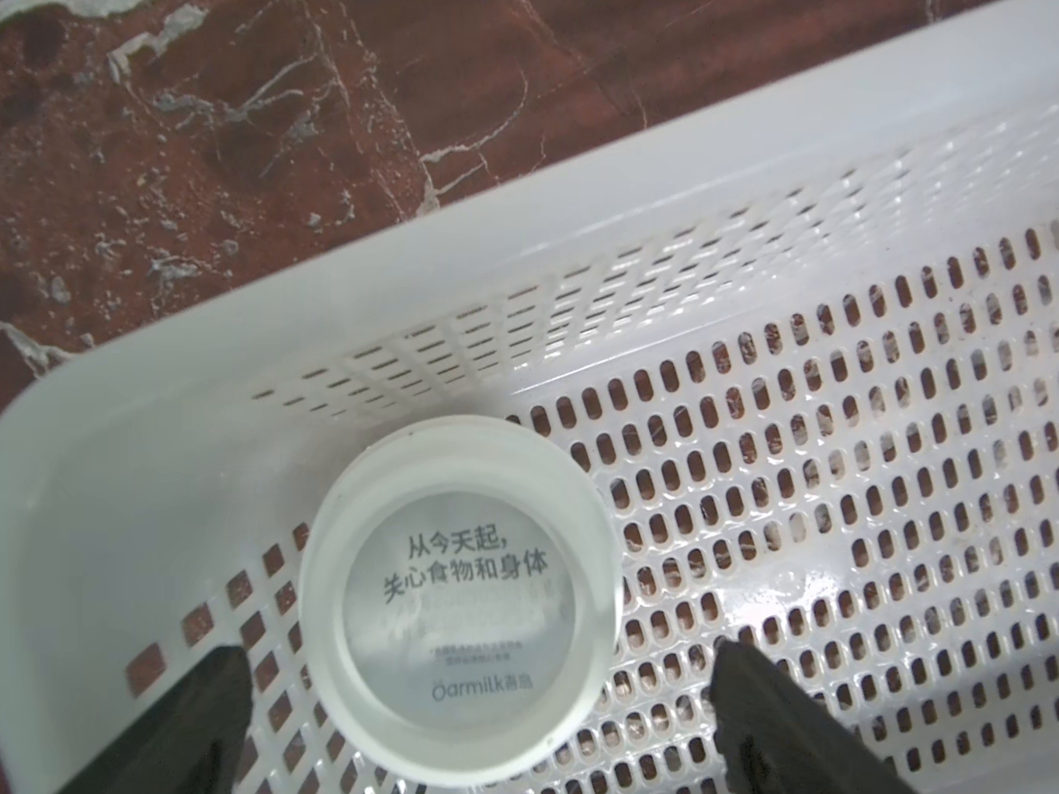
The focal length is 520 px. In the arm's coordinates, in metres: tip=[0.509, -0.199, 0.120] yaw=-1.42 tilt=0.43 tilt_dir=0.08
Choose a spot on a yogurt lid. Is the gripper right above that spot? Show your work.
Yogurt lid: at (458, 607)
Going straight down, the gripper lands at: (479, 653)
Offset right in the picture: about -0.004 m
Offset up in the picture: about 0.008 m
Picture right, in the arm's axes = (cos(yaw), sin(yaw)) = (cos(-1.42), sin(-1.42)) = (0.150, -0.989)
Picture up, in the arm's axes = (-sin(yaw), cos(yaw)) = (0.989, 0.150)
Move = offset right * picture right + offset up * picture up = -0.004 * (0.150, -0.989) + 0.008 * (0.989, 0.150) = (0.007, 0.005) m
Goal = tip + move = (0.509, -0.199) + (0.007, 0.005) = (0.516, -0.194) m
Length of the move = sqrt(0.007^2 + 0.005^2) = 0.009 m
Lined up (within 0.02 m)? 0.009 < 0.02, so yes
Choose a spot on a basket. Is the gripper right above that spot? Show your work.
Basket: at (234, 358)
Going straight down, the gripper lands at: (479, 653)
Offset right in the picture: about -0.040 m
Offset up in the picture: about 0.053 m
Picture right, in the arm's axes = (cos(yaw), sin(yaw)) = (cos(-1.42), sin(-1.42)) = (0.150, -0.989)
Picture up, in the arm's axes = (-sin(yaw), cos(yaw)) = (0.989, 0.150)
Move = offset right * picture right + offset up * picture up = -0.040 * (0.150, -0.989) + 0.053 * (0.989, 0.150) = (0.046, 0.048) m
Goal = tip + move = (0.509, -0.199) + (0.046, 0.048) = (0.555, -0.151) m
Length of the move = sqrt(0.046^2 + 0.048^2) = 0.066 m
Lined up (within 0.02 m)? 0.066 >= 0.02, so no
